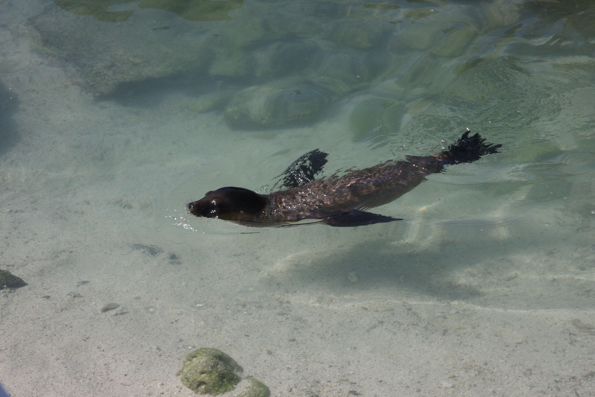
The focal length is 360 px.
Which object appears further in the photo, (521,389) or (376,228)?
(376,228)

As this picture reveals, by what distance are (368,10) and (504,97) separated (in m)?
4.87

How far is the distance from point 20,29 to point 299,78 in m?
9.22

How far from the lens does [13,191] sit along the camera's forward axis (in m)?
6.95

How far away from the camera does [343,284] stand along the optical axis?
16.3 ft

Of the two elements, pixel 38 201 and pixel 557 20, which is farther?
pixel 557 20

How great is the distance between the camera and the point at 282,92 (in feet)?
30.1

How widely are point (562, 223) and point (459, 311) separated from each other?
108 inches

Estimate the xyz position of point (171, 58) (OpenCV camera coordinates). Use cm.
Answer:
(-367, -407, 1049)

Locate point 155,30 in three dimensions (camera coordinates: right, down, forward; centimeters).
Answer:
(-433, -510, 1095)

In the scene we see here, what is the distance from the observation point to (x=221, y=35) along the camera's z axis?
1073 cm

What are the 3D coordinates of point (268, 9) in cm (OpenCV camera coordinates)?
(-89, -578, 1098)

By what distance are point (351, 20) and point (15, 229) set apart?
939 cm

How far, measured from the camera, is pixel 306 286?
495 centimetres

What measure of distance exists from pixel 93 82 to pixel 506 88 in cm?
1053

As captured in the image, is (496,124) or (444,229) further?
(496,124)

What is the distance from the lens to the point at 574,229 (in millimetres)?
5629

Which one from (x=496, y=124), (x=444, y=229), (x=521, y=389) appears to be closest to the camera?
(x=521, y=389)

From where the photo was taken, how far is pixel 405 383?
3.54m

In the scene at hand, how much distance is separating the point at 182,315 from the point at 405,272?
3.05m

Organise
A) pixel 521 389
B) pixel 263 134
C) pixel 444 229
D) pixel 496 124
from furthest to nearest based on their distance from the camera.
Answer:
pixel 263 134
pixel 496 124
pixel 444 229
pixel 521 389

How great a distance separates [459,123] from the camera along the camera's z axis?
7418 mm

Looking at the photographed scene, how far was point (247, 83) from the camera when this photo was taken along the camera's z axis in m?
9.93
